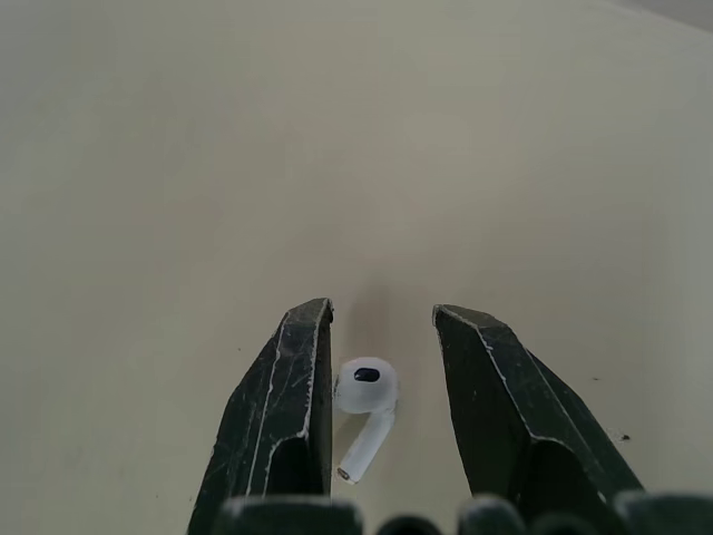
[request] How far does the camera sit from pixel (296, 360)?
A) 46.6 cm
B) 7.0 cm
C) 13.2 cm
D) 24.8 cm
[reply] B
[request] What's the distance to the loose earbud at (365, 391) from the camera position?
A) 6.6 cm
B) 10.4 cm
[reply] B
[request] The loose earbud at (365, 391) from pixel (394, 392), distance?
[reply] 0.7 cm.
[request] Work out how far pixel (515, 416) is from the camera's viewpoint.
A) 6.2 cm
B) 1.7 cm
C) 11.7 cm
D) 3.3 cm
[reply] A
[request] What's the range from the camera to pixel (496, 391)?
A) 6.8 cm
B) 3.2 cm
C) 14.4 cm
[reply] A
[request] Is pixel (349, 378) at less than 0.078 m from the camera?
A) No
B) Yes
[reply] A
